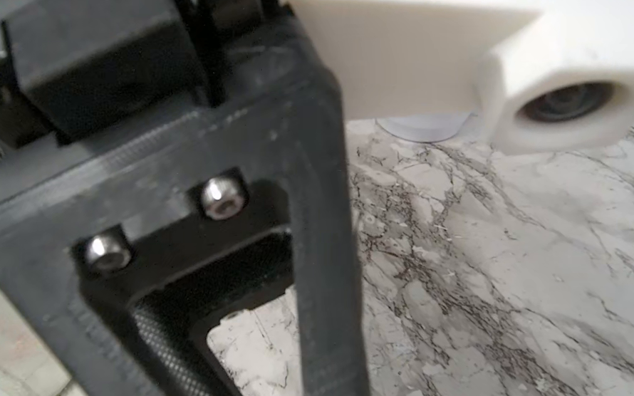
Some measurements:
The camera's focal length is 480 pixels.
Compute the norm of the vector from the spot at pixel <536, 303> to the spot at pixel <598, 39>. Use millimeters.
304

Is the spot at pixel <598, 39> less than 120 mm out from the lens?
yes

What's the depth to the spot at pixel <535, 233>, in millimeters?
418

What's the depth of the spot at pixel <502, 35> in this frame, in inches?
4.0

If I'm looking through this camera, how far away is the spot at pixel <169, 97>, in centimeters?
8.0

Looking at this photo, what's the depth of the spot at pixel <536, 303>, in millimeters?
362

